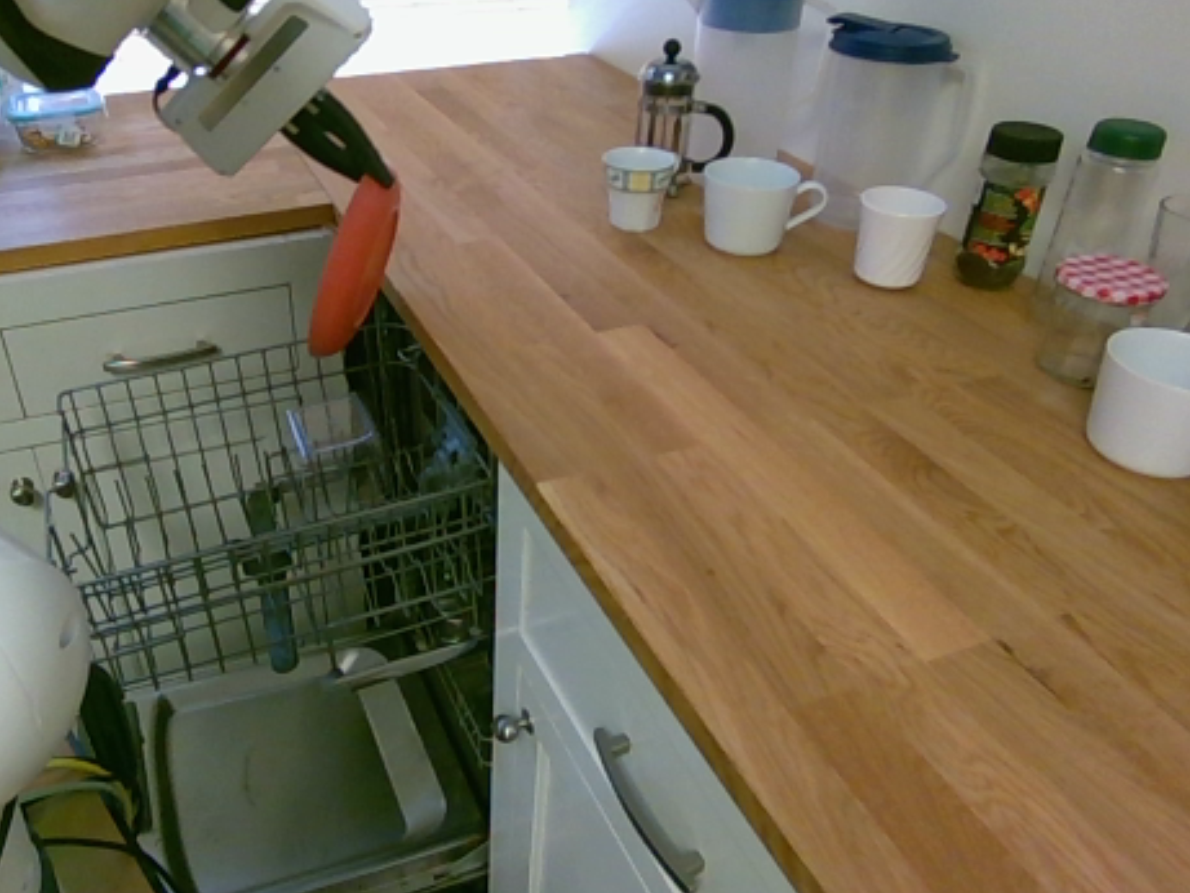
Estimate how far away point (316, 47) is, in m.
0.792
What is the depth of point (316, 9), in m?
0.765
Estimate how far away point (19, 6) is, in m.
0.619
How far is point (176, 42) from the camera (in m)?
0.782
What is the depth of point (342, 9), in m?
0.773
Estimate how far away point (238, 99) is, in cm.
83.8
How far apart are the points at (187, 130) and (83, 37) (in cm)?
19.1
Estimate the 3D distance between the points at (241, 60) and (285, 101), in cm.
4.6
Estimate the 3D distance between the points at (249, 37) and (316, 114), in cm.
8.1
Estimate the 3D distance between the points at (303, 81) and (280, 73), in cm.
2.0
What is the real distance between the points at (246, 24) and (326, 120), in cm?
10.0
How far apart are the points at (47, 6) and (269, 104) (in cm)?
21.3
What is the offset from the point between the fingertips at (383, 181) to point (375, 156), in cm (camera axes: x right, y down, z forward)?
-0.6, -2.0, -1.1
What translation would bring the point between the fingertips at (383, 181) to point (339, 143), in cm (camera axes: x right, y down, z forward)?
-3.5, -2.6, -3.2
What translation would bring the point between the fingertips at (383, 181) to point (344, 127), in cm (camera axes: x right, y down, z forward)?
-3.0, -3.7, -3.7
